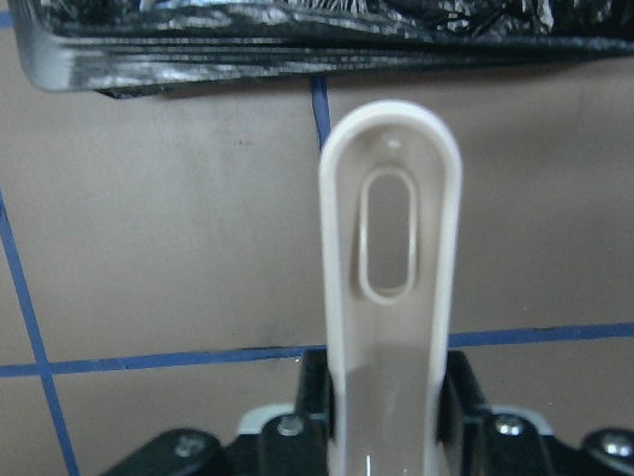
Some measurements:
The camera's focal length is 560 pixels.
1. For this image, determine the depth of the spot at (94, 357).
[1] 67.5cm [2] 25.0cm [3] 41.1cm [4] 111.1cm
[3]
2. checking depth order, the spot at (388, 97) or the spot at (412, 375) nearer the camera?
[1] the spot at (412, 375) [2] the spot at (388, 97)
[1]
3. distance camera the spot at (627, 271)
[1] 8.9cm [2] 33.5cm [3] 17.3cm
[2]
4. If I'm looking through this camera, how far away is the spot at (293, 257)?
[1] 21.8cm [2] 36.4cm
[2]
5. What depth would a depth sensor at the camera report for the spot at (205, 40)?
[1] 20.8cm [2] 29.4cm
[2]
